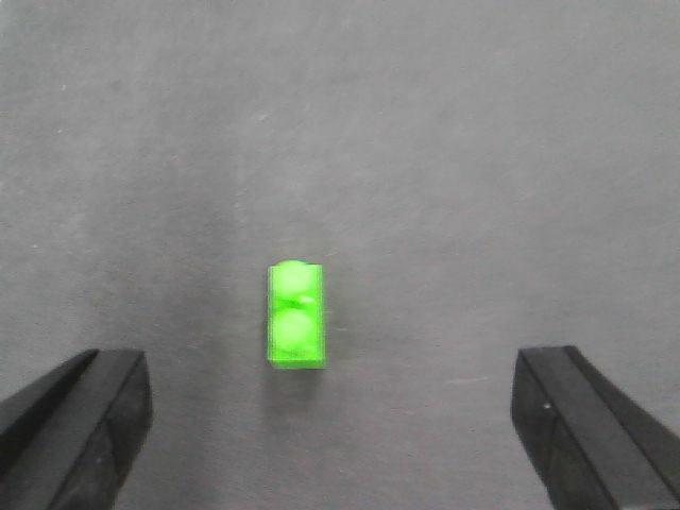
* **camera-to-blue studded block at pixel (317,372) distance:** not visible
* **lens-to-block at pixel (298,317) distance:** 32.1 cm
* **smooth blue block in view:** nope
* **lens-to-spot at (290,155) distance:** 42.4 cm
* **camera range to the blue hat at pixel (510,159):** not in this picture
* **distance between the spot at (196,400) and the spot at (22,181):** 23.1 cm
